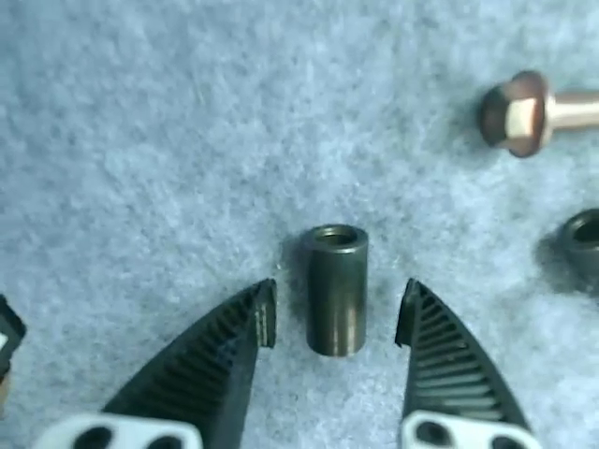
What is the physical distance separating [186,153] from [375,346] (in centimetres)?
8.0

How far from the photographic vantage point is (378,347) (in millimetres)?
131

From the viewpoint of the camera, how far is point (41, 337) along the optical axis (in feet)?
0.429

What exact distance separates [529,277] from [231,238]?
0.283 feet

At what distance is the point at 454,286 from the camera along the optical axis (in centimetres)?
12.4

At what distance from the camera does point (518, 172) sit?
113mm

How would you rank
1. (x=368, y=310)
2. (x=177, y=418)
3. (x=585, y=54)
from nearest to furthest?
1. (x=177, y=418)
2. (x=585, y=54)
3. (x=368, y=310)

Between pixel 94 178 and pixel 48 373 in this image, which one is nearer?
pixel 94 178

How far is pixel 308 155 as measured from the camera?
112 millimetres

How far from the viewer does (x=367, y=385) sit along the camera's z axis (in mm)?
135

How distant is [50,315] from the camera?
128 millimetres

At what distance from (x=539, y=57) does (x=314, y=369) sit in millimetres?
107

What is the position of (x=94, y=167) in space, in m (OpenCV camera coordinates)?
(-0.058, -0.015, 0.114)

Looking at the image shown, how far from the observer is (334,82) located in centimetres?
10.6

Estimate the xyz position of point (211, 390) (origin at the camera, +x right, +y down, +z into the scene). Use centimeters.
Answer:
(-2.0, 3.4, 8.7)

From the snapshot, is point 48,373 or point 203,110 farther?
point 48,373

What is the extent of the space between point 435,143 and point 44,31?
10.2 centimetres

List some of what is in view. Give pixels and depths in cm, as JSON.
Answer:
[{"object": "dark sleeve", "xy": [337, 291], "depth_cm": 11.0}]
